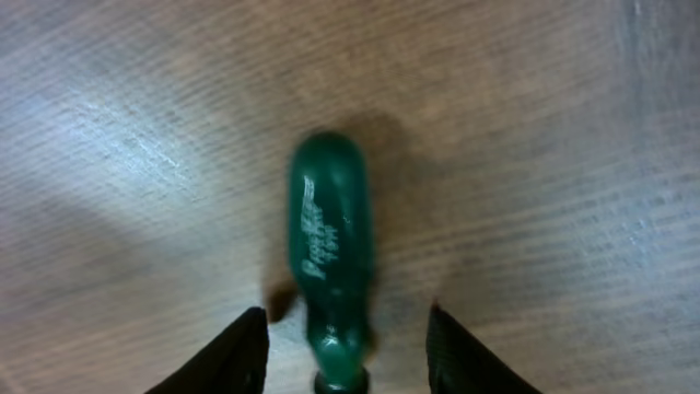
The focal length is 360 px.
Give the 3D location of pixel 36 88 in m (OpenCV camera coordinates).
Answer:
(-0.076, -0.026, 0.086)

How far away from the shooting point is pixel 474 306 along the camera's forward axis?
0.314 feet

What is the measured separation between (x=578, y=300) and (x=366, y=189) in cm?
6.5

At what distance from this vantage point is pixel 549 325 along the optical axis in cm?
9.6

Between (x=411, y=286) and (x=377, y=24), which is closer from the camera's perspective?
(x=377, y=24)

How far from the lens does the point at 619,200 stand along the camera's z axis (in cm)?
8.3

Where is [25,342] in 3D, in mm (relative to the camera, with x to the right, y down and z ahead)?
(-104, 47, 114)

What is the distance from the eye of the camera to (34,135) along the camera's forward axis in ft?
0.29

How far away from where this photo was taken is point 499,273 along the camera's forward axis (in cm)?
9.2

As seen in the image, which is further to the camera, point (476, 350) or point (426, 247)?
point (426, 247)

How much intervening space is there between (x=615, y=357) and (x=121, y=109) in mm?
145

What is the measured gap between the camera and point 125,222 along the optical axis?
0.10 m

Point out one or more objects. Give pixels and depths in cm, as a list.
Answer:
- green handle (329,241): 7.5 cm

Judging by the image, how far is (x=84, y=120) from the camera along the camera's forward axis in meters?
0.09

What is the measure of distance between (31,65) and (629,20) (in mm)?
134

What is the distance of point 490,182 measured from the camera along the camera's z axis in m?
0.08

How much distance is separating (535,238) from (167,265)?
0.323 ft

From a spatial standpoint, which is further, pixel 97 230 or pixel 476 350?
pixel 97 230
